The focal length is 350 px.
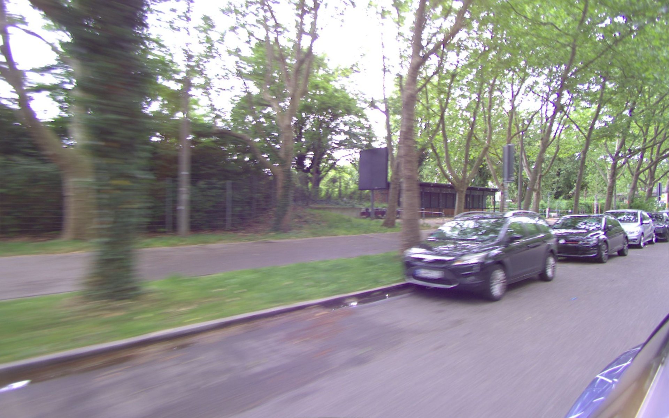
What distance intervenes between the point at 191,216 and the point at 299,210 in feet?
25.4

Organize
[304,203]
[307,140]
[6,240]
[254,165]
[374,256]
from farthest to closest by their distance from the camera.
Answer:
[307,140] → [304,203] → [254,165] → [6,240] → [374,256]

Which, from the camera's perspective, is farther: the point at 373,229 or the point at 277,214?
the point at 373,229

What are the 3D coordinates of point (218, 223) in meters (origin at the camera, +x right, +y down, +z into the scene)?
(-4.97, 0.79, 15.49)

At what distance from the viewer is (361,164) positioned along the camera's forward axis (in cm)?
2522

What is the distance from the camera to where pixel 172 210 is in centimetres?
1430

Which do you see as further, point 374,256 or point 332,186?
point 332,186

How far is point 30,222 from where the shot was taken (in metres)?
11.8

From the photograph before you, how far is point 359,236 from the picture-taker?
14950 mm

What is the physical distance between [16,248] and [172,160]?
7328mm

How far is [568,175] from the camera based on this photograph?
216 ft

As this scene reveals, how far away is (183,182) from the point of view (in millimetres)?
15479

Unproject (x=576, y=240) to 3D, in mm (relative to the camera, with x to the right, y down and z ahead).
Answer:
(7372, 1019, 10369)

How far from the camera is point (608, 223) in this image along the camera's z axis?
10896 millimetres

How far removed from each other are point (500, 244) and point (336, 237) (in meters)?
8.69

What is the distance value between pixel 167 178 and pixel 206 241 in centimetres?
525

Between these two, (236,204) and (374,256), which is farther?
(236,204)

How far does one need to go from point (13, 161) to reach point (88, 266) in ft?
30.3

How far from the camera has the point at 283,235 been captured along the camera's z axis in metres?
14.0

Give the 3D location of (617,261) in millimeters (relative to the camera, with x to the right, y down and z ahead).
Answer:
(8569, 1618, 10317)

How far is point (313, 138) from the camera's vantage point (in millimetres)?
27796

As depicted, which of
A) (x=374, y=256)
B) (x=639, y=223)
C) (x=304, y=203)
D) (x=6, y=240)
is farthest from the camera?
(x=304, y=203)

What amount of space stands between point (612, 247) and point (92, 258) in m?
13.4
